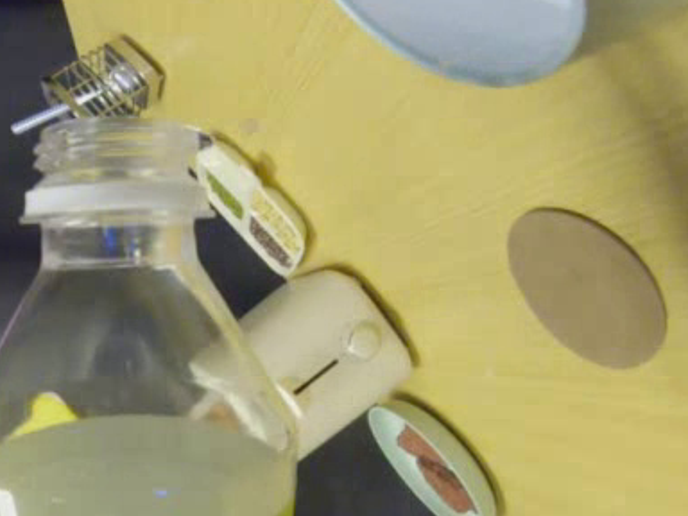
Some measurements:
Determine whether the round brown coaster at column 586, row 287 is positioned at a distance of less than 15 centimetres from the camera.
Nope.
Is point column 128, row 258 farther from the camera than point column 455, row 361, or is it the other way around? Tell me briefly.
Farther: point column 455, row 361
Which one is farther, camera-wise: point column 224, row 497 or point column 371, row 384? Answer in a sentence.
Point column 371, row 384 sits farther back.
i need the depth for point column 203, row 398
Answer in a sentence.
That's 8 centimetres.
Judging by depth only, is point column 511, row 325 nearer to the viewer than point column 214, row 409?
Nope.
